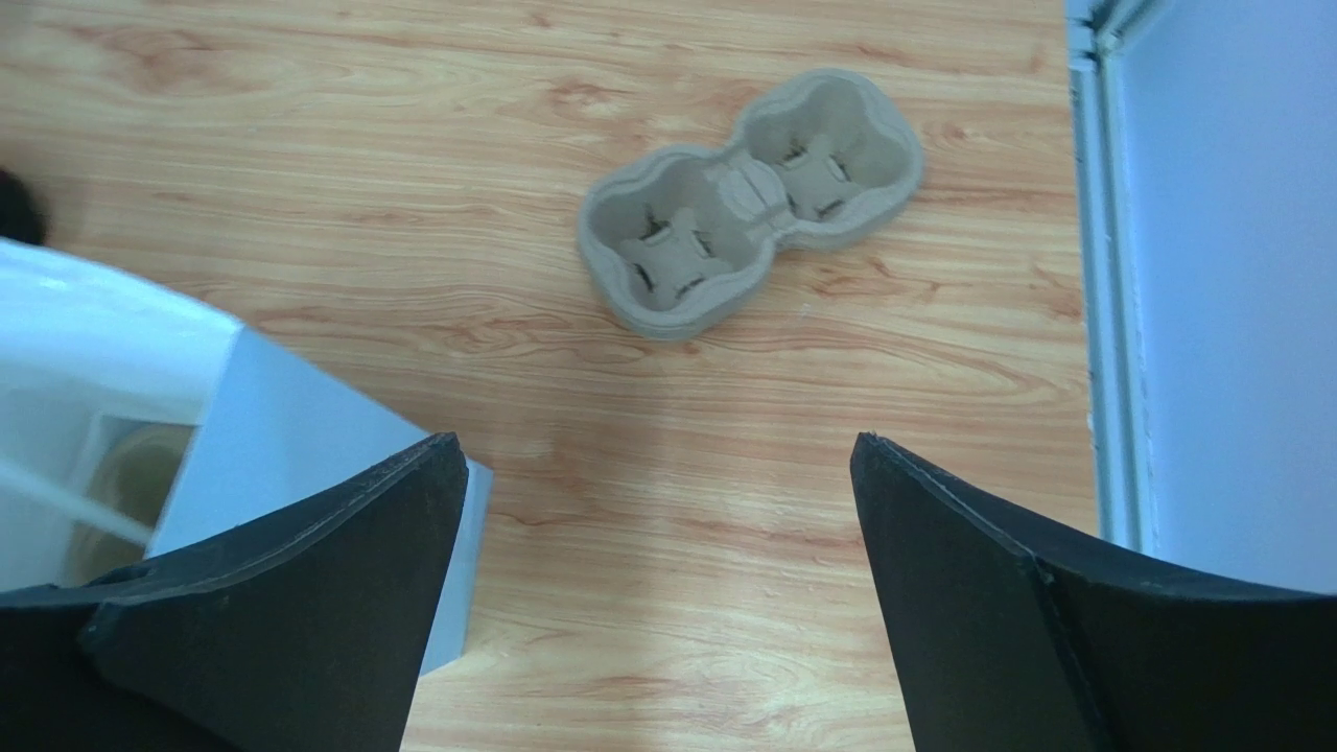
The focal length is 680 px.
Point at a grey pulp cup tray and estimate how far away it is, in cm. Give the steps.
Position in the image: (751, 220)
Edges: (596, 287), (897, 111)
Apparent size = √((897 - 596)² + (287 - 111)²) = 349 px
True size ≈ 21.7 cm
Distance from the camera = focal length · true size / apparent size = 680 · 21.7 / 349 = 42.3 cm
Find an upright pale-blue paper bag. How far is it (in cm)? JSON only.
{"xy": [236, 424], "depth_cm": 18.6}
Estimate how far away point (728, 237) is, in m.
0.41
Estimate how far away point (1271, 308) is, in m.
0.40
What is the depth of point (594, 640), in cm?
39.7
